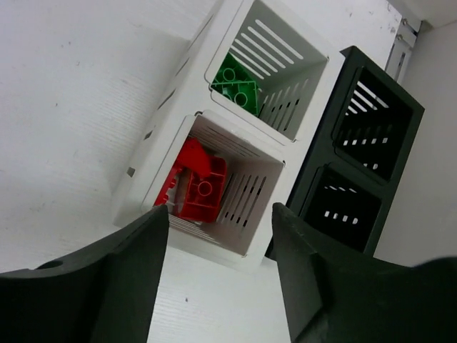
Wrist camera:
Which side of the white container at (294, 67) are the gripper jaws on in the image, right or left? Left.
Would the black container at (359, 150) be close enough for the gripper if its fingertips can move just 40 cm? Answer yes or no. Yes.
With respect to the white container at (294, 67), does the black container at (359, 150) appear down or up in the frame? Down.
